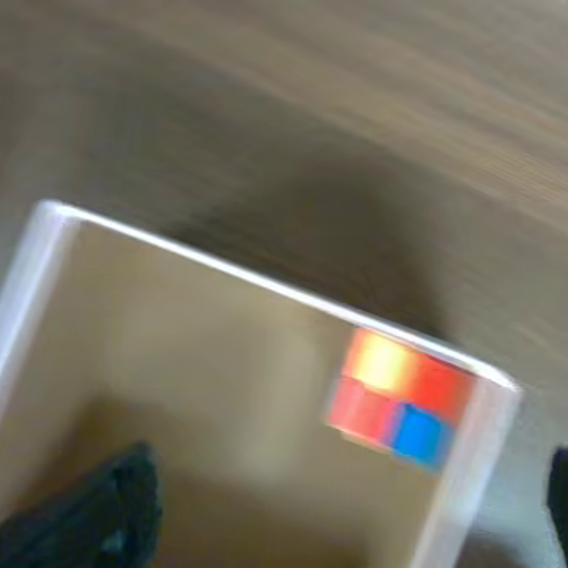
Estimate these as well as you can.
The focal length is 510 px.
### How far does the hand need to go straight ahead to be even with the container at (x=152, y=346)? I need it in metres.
0.177 metres in the pointing direction.

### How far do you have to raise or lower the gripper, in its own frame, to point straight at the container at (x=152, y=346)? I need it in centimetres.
It's 8.3 centimetres down.

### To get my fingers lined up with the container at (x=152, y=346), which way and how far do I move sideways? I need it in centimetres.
Close to 12.0 centimetres to the left.

